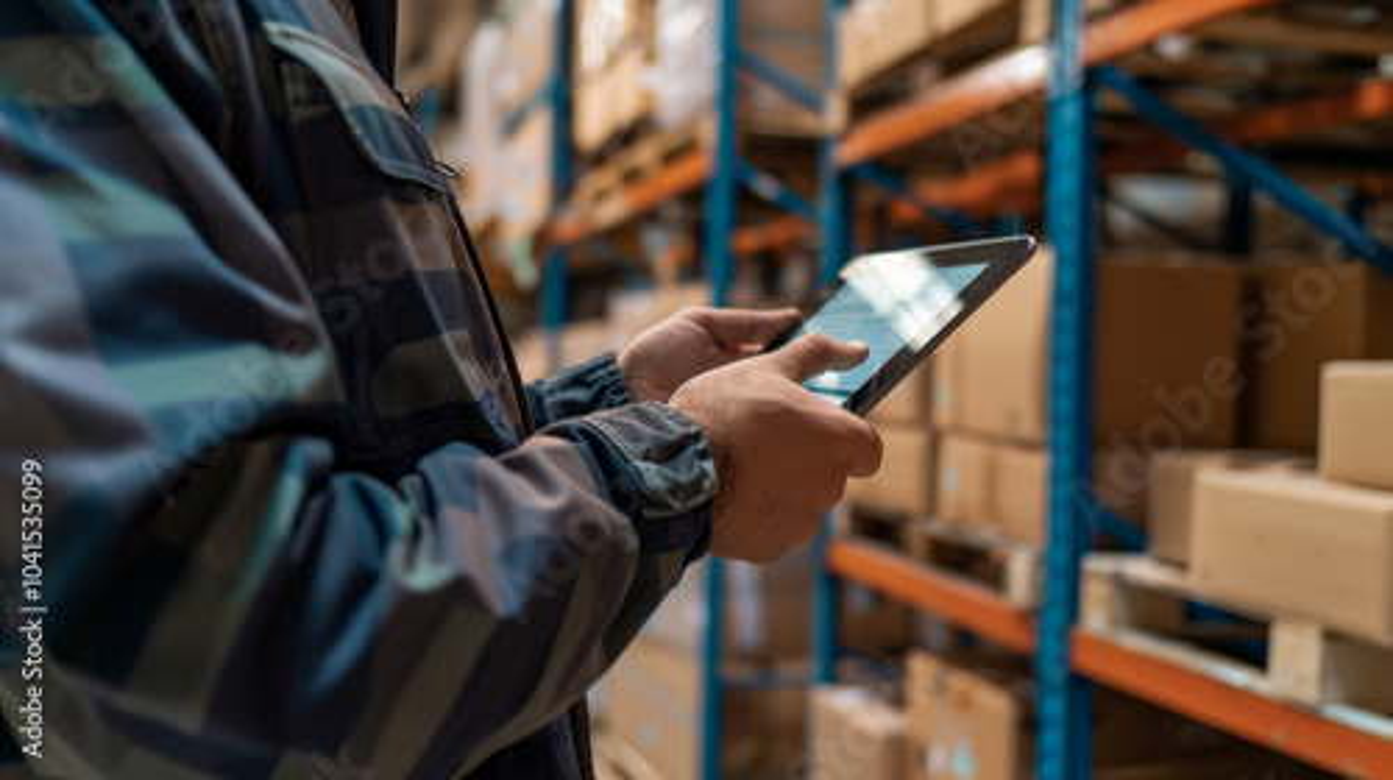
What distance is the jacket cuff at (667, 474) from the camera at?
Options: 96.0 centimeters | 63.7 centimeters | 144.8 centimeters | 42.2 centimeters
96.0 centimeters
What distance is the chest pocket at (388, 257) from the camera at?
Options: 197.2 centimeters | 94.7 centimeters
94.7 centimeters
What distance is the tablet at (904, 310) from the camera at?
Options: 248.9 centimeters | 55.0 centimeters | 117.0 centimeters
117.0 centimeters
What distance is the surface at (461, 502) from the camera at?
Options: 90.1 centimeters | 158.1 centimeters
90.1 centimeters
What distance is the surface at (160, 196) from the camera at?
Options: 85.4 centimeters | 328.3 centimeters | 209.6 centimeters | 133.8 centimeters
85.4 centimeters
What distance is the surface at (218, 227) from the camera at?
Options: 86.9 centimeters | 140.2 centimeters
86.9 centimeters
